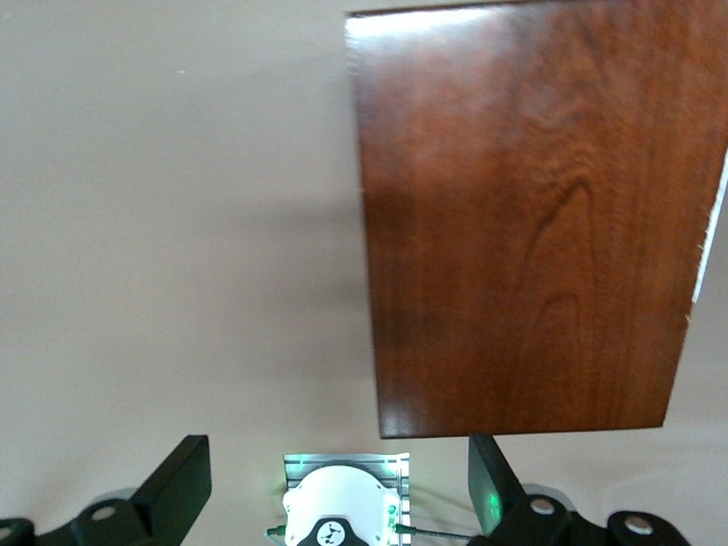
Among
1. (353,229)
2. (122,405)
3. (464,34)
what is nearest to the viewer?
(464,34)

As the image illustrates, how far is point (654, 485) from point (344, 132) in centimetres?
71.7

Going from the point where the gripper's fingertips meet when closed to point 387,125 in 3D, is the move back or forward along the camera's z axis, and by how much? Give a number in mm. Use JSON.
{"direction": "forward", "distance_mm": 134}

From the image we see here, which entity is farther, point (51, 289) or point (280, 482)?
point (280, 482)

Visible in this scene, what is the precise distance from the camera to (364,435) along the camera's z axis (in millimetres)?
668

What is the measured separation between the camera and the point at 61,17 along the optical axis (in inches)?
18.14

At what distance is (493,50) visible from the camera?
279mm

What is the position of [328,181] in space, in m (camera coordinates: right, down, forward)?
(-0.046, -0.114, 0.521)

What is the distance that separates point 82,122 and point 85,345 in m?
0.306

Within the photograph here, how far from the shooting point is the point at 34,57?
0.476m

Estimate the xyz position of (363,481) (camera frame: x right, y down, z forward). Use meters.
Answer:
(-0.006, 0.312, 0.673)

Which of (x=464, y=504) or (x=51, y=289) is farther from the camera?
(x=464, y=504)

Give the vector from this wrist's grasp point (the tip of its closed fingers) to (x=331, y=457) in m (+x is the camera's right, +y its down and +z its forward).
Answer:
(-0.046, 0.219, 0.523)

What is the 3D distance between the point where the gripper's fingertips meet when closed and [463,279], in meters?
0.206

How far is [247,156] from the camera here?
1.678ft

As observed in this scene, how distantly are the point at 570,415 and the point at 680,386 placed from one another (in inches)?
13.87

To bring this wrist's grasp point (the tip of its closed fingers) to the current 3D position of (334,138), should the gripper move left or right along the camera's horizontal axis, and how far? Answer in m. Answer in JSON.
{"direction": "left", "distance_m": 0.027}

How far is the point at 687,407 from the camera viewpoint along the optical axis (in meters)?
0.635

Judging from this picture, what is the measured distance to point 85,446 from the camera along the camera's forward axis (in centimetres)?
69.1

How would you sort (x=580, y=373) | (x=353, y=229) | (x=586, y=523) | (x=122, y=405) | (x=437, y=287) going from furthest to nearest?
1. (x=122, y=405)
2. (x=353, y=229)
3. (x=580, y=373)
4. (x=437, y=287)
5. (x=586, y=523)

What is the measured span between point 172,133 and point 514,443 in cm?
63.4

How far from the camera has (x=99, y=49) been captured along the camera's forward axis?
47.1 centimetres

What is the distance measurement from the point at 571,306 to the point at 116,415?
2.156 feet

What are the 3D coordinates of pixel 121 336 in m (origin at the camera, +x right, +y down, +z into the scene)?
(-0.343, 0.081, 0.611)

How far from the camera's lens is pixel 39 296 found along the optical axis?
59.0 cm

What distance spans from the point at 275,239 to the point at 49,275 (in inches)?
12.23

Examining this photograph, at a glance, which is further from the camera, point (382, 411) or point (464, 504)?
point (464, 504)
